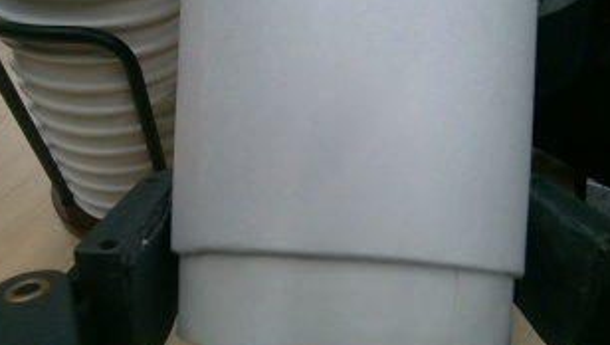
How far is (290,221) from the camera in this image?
62 millimetres

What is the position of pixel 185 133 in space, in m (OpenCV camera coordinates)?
(-0.020, -0.006, 0.071)

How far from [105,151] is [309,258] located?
0.577 feet

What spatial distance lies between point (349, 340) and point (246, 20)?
0.158 ft

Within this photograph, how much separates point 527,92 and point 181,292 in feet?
0.221

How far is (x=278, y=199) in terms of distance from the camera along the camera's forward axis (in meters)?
0.062

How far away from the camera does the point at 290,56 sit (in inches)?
2.39

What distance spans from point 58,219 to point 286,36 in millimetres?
247

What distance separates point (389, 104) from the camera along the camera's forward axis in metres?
0.060

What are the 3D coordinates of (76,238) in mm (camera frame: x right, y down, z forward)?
(-133, 38, 245)

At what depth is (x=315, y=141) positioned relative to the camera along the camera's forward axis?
0.201 feet

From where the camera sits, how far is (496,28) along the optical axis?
0.064 m

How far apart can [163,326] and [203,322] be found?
16 millimetres

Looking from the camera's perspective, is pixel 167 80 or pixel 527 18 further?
pixel 167 80

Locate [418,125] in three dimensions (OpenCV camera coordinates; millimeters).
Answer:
(16, -7, 61)

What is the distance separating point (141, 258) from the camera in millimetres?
70

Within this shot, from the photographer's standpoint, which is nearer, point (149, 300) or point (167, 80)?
point (149, 300)

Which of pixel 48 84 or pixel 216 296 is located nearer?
pixel 216 296

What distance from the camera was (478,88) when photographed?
63 millimetres

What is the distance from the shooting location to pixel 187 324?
0.236 ft
